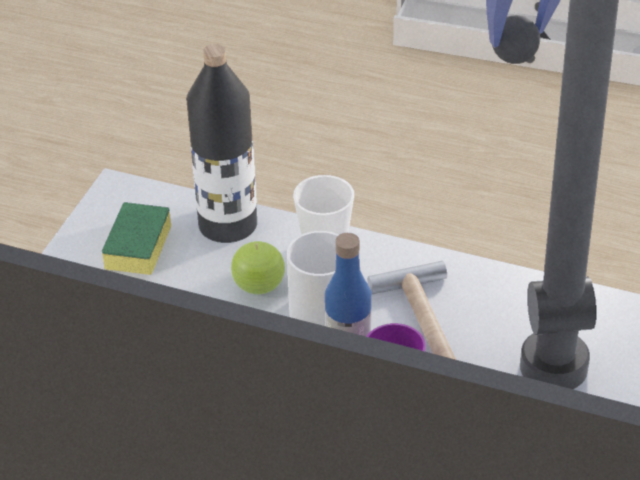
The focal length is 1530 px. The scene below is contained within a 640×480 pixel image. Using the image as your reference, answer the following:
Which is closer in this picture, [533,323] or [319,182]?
[533,323]

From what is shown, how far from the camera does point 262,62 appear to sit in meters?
4.106

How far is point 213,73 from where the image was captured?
2066mm

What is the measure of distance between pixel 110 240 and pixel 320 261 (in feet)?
1.013

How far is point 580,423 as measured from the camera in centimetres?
123.0

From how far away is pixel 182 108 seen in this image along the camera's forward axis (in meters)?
3.963

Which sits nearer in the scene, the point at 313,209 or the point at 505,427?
the point at 505,427

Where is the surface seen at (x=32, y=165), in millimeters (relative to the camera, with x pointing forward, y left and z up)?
(3803, 713, 185)

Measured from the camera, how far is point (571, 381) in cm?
199.7

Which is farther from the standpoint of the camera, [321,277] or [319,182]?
[319,182]

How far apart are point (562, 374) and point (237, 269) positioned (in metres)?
0.468

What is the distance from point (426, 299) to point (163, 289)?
832 mm

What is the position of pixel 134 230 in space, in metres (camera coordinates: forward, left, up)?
(2.206, 0.267, 0.014)

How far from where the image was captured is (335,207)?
7.243 ft

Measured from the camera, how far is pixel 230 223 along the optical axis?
2.212m

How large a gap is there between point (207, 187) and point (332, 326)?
32.8 cm

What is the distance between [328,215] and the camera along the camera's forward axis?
212.3cm

